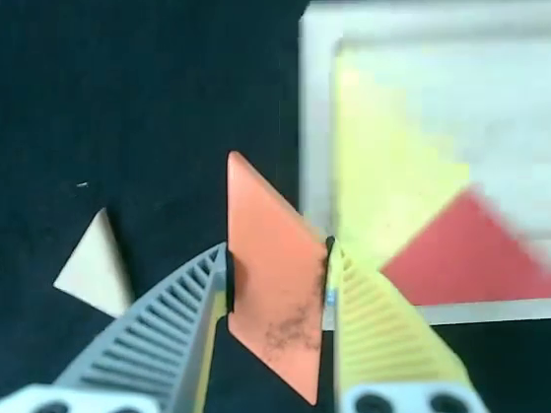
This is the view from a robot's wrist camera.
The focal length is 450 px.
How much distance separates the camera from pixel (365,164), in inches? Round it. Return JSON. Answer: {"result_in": 7}
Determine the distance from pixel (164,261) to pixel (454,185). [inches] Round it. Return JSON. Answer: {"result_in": 5}
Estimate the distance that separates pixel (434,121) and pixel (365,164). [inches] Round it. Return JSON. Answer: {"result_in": 1}
